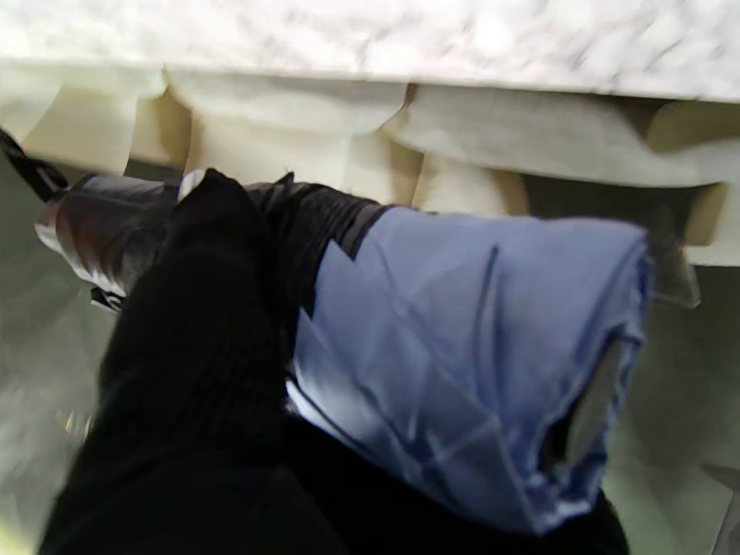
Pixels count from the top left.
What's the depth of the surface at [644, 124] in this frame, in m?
roughly 0.594 meters
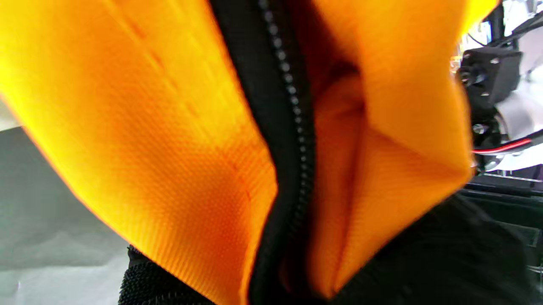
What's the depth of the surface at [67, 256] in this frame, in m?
roughly 0.447 meters
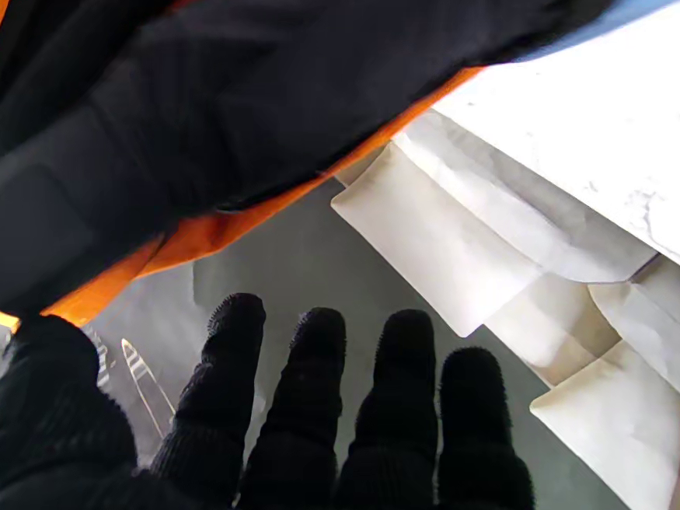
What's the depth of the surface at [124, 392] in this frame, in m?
roughly 0.706 meters
